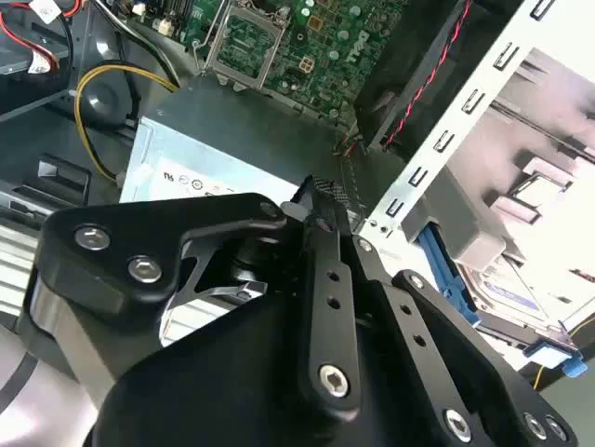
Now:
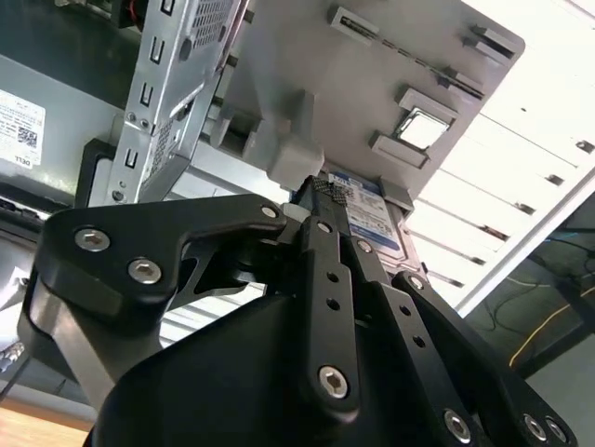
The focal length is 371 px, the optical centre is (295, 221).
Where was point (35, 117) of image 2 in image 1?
hidden
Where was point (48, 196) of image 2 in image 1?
hidden
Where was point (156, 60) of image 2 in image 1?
[415, 183]
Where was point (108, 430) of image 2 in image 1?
on the gripper
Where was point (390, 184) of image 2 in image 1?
hidden
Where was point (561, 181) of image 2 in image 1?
out of view
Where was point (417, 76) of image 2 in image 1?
[541, 145]
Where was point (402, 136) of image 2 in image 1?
[518, 195]
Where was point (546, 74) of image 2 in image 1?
out of view
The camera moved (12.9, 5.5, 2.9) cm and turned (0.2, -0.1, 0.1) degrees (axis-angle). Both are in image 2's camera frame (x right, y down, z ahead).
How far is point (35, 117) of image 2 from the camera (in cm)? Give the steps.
Same point in image 1: hidden, so can't triangulate
Depth ≈ 20.1 cm
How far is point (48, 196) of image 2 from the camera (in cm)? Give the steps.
Same point in image 1: hidden, so can't triangulate
Depth ≈ 22.7 cm
